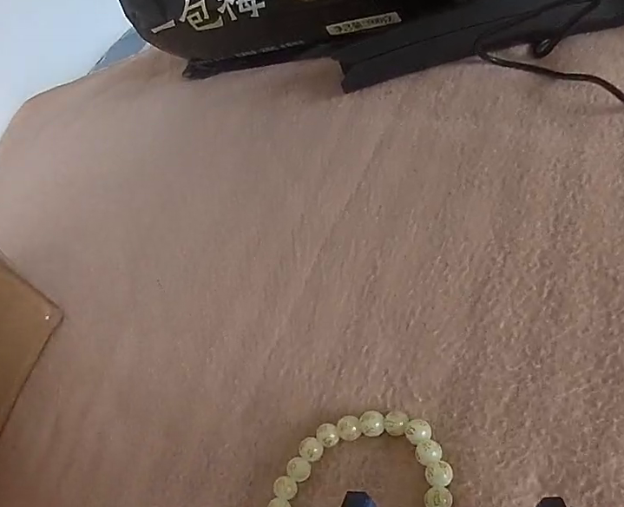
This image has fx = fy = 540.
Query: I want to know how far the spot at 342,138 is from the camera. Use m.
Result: 0.258 metres
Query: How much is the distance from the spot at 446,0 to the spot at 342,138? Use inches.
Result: 3.7 inches
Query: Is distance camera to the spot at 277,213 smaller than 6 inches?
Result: no
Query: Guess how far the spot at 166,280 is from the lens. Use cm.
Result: 25.5 centimetres
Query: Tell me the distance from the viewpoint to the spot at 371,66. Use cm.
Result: 26.4 centimetres
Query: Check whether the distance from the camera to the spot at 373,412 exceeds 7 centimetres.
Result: yes
